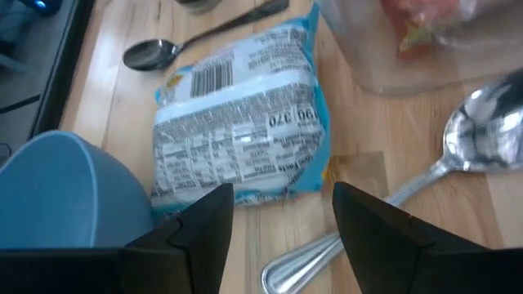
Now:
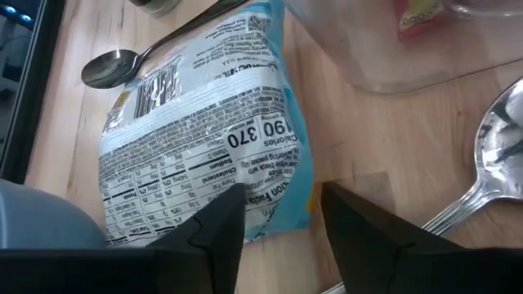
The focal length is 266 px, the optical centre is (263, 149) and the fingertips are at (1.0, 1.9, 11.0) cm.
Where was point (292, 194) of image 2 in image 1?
[313, 165]
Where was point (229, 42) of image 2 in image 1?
[274, 47]
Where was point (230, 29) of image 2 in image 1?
[275, 37]
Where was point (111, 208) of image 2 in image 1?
[163, 165]
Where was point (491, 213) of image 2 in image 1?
[449, 180]
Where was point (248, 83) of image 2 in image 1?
[289, 79]
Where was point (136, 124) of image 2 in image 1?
[192, 101]
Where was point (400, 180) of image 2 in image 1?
[391, 157]
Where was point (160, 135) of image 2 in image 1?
[214, 111]
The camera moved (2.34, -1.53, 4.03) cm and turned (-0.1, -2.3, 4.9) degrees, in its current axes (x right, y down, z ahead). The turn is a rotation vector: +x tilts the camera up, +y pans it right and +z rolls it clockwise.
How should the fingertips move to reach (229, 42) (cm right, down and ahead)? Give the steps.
Same point in image 1: (274, 47)
Lens distortion: small
Without the rotation = (274, 47) rotated by (0.1, 2.3, -4.9) degrees = (276, 45)
Disparity in x = 276 - 229 = 47 px
Pixels from centre = 276 - 263 = 13 px
Depth = (focal length * move right - pixels from centre * move ahead) / disparity = (266 * 2.34 - 13 * 4.03) / 47 = (622.44 - 52.39) / 47 = 570.05 / 47 = 12.1 cm
Right of the camera = (x - centre x) * depth / focal length = (229 - 263) * 12.1 / 266 = -1.5 cm
Down from the camera = (y - centre y) * depth / focal length = (42 - 149) * 12.1 / 266 = -4.9 cm
Offset = (right, down, depth) - fingertips = (-1.5, -4.9, 12.1) - (1.0, 1.9, 11.0) = (-2.5, -6.8, 1.1) cm
Between the fingers? no
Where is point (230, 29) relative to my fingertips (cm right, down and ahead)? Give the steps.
Same point in image 1: (275, 37)
Lens distortion: small
Without the rotation = (275, 37) rotated by (0.1, 2.3, -4.9) degrees = (276, 35)
Disparity in x = 276 - 230 = 46 px
Pixels from centre = 276 - 263 = 13 px
Depth = (focal length * move right - pixels from centre * move ahead) / disparity = (266 * 2.34 - 13 * 4.03) / 46 = (622.44 - 52.39) / 46 = 570.05 / 46 = 12.4 cm
Right of the camera = (x - centre x) * depth / focal length = (230 - 263) * 12.4 / 266 = -1.5 cm
Down from the camera = (y - centre y) * depth / focal length = (29 - 149) * 12.4 / 266 = -5.6 cm
Offset = (right, down, depth) - fingertips = (-1.5, -5.6, 12.4) - (1.0, 1.9, 11.0) = (-2.5, -7.5, 1.4) cm
Between the fingers? no
